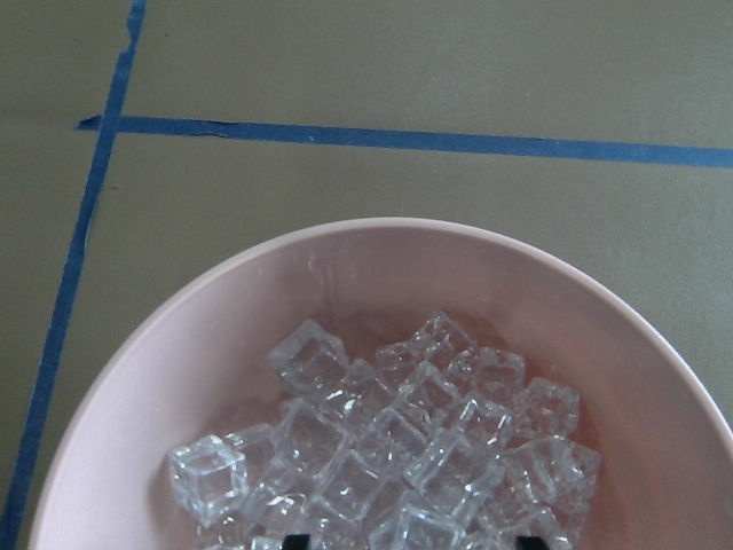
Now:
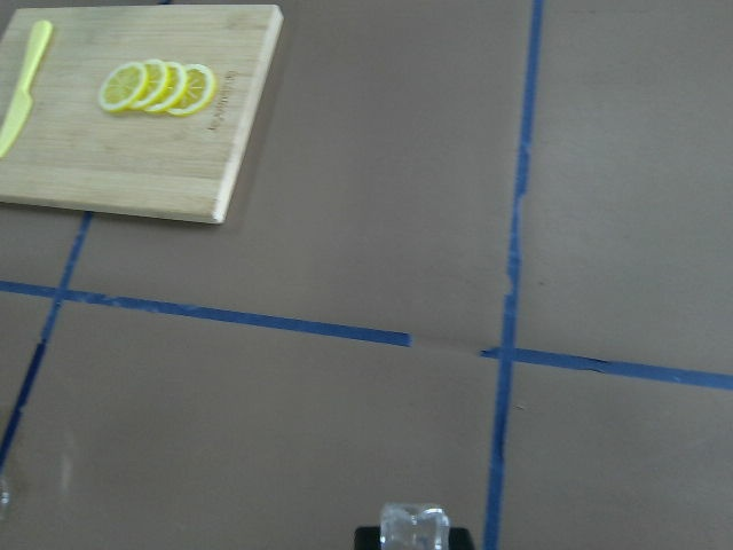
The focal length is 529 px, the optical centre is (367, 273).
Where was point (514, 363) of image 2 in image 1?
[118, 135]
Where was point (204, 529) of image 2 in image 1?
out of view
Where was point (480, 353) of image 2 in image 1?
[78, 125]
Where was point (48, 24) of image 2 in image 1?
out of view
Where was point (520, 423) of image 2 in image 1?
[112, 205]
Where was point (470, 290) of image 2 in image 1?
[77, 50]
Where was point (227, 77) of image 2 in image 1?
out of view
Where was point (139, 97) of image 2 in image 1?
out of view
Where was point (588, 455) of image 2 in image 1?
[189, 237]
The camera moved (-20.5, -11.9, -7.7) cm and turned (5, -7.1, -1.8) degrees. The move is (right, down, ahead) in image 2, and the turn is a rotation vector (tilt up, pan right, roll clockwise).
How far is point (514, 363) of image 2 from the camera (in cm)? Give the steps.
Same point in image 1: (118, 135)
Lens distortion: small
With the camera's turn undone = (118, 135) rotated by (-5, 7.1, 1.8) degrees = (201, 182)
Disparity in x = 201 - 514 = -313 px
Pixels from centre = 201 - 367 = -166 px
Depth = (focal length · move right - pixels from centre · move ahead) / disparity = (529 · (-20.5) - (-166) · (-7.7)) / (-313) = (-10844.5 - 1278.2) / (-313) = -12122.7 / (-313) = 38.7 cm
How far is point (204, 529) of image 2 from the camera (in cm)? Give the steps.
Same point in image 1: out of view, so can't triangulate
Depth by eye ≈ 38.7 cm
